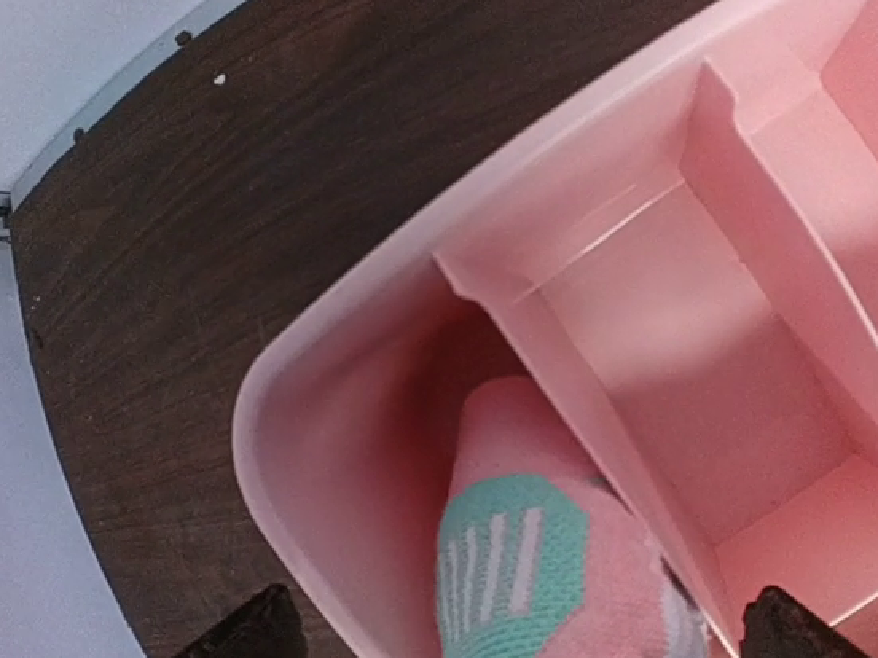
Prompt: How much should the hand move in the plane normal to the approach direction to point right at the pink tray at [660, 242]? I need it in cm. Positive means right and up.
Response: [+4.1, +5.1]

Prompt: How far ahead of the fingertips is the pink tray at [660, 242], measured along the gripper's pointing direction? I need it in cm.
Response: 9.3

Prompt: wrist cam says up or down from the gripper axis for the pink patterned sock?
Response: up

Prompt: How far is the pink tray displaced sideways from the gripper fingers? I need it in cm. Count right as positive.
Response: +4.1

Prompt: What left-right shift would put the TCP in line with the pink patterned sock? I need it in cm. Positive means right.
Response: +0.6

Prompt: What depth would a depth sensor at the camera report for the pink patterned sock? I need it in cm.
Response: 7.9

